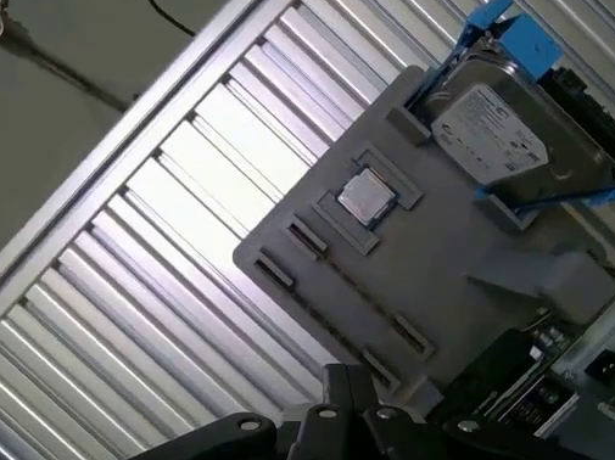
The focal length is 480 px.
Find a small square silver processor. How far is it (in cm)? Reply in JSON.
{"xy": [365, 197], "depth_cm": 35.4}
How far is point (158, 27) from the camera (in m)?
1.090
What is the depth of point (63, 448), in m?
0.386
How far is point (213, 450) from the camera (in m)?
0.098
